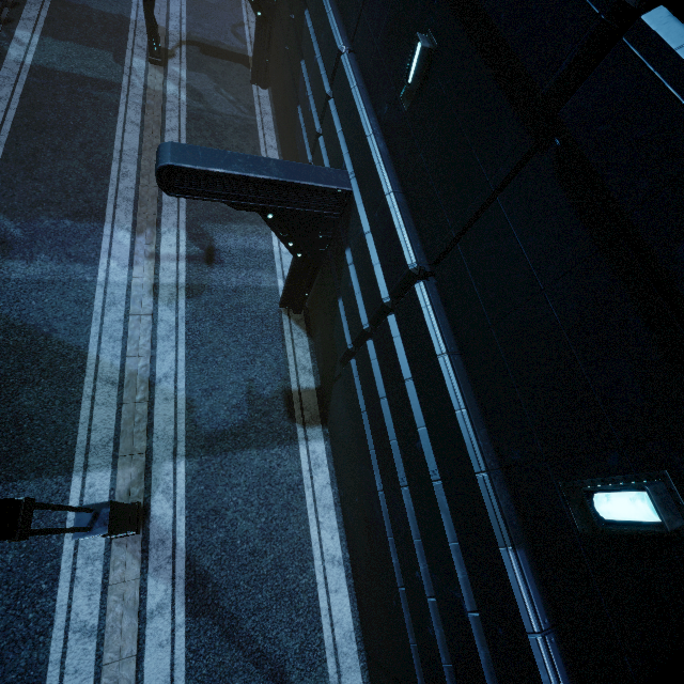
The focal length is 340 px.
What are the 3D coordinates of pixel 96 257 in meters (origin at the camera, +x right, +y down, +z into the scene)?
(-7.03, -2.44, 9.80)

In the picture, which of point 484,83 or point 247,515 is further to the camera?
point 247,515

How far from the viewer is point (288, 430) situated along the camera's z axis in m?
9.34

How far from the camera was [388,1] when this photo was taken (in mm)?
5930

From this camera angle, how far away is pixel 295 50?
10992mm

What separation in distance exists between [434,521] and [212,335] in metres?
7.66

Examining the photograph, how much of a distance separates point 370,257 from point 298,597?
25.1 ft

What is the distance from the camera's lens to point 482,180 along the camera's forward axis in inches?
159

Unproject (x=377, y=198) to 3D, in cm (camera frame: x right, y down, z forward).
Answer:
(63, -254, 604)

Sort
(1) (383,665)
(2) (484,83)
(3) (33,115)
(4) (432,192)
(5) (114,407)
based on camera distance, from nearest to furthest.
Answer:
(2) (484,83), (4) (432,192), (1) (383,665), (5) (114,407), (3) (33,115)

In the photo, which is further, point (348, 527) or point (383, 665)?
point (348, 527)

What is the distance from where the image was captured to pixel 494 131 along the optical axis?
3.86 metres

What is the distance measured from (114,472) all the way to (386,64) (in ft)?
32.8

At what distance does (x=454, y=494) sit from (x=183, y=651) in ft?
21.9

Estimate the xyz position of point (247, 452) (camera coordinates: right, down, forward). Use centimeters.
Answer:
(-242, 284, 877)

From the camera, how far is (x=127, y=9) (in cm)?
1541

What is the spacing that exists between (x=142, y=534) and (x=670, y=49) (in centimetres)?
1024

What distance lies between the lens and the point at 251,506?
8266mm

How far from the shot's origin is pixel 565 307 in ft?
10.3

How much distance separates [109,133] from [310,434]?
41.0 feet

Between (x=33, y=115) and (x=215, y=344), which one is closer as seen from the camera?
(x=215, y=344)

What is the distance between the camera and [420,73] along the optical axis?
16.6ft

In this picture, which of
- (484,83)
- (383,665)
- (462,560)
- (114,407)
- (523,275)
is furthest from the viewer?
(114,407)
